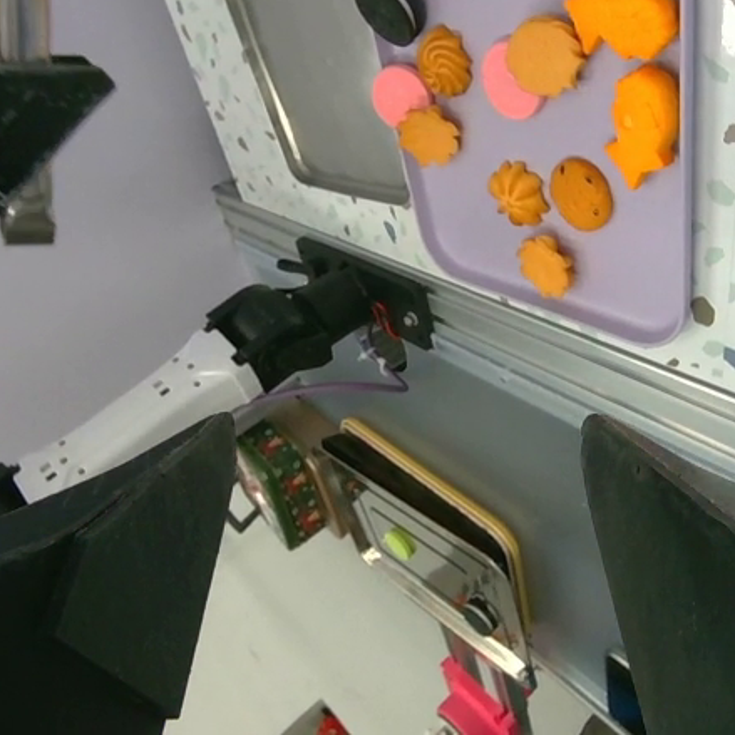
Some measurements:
<question>Keeping the orange flower cookie at 427,133 where it is, which way must the round chip cookie at 580,191 be moved to reach it, right or left? Return JSON.</question>
<answer>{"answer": "left"}</answer>
<question>To bring the pink cookie at 509,99 into line with the stationary gripper, toward which side of the picture should it be moved? Return JSON.</question>
<answer>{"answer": "left"}</answer>
<question>Can you tell me whether moving the gripper 55 centimetres forward would leave its fingertips short of the orange flower cookie at 427,133? Return JSON.</question>
<answer>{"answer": false}</answer>
<question>Suppose the gripper extends 55 centimetres forward. Do the fingertips end up beyond the point level with the pink cookie at 509,99? Return JSON.</question>
<answer>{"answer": true}</answer>
<question>Assess: does a 51 centimetres forward motion of the gripper leave the fingertips short of the round chip cookie at 580,191? Return JSON.</question>
<answer>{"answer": false}</answer>
